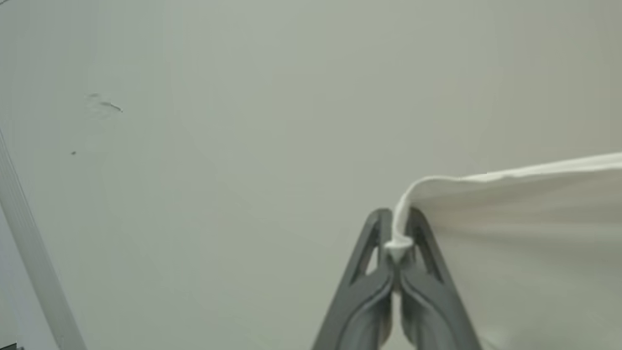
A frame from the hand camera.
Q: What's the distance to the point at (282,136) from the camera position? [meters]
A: I'd say 0.362 m.
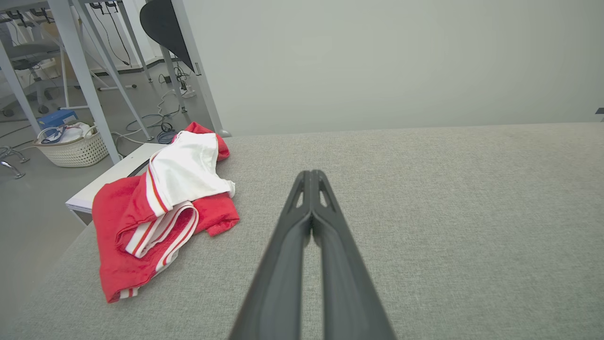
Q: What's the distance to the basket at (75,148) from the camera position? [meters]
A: I'd say 1.034 m.
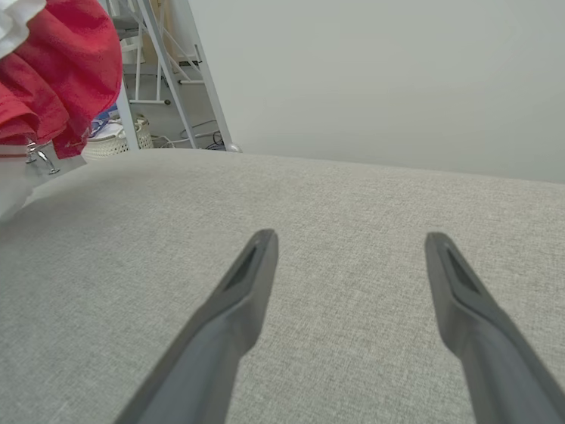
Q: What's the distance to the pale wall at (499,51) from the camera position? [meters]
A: I'd say 0.439 m.
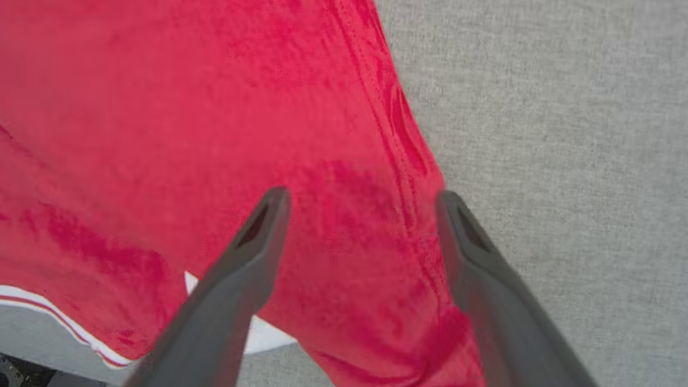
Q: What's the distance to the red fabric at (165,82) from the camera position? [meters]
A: I'd say 0.173 m.
